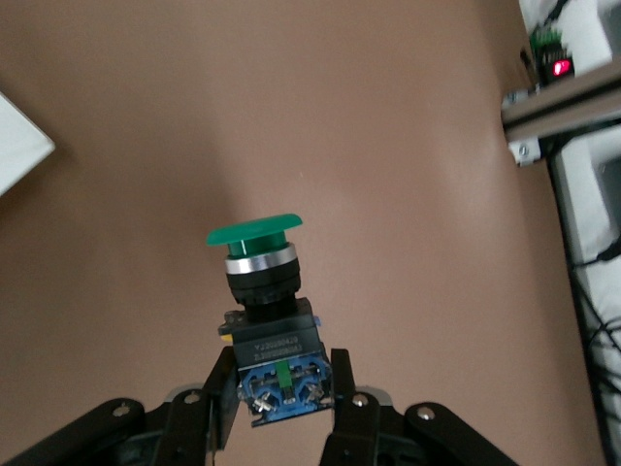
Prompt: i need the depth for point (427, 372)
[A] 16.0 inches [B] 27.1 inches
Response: [A]

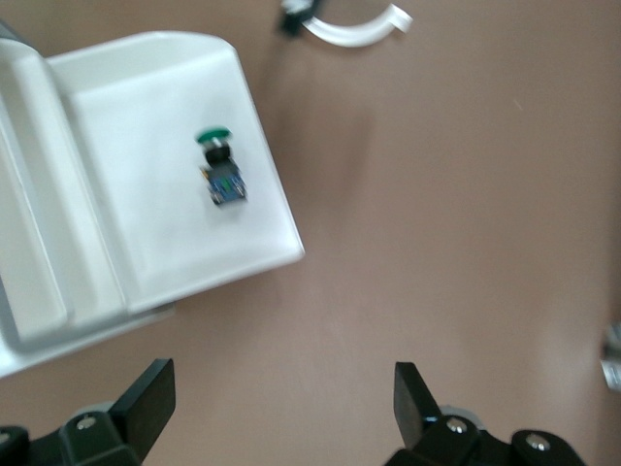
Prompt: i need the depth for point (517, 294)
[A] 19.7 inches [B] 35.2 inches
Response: [A]

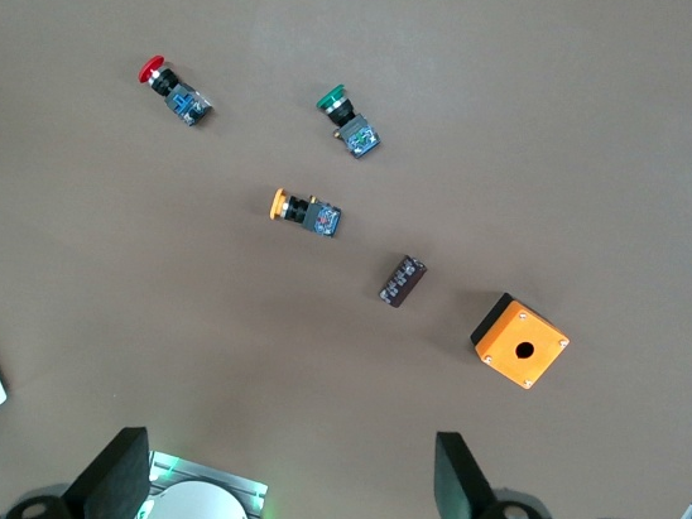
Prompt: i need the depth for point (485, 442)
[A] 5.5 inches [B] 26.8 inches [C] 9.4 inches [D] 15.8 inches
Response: [B]

